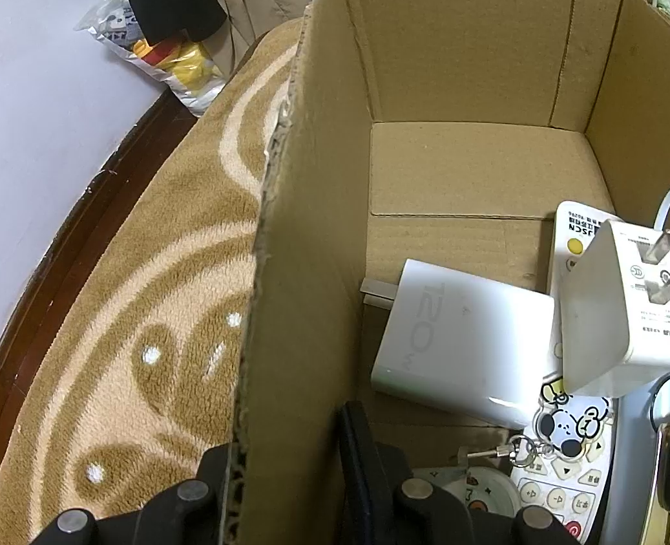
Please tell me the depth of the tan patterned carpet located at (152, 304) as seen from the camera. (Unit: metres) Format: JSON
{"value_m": 0.221}
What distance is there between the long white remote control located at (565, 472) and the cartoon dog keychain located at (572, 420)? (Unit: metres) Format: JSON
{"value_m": 0.019}
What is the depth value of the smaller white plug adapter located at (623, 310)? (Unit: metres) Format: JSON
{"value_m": 0.086}
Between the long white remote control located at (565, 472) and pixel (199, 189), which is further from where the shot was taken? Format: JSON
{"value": "pixel (199, 189)"}
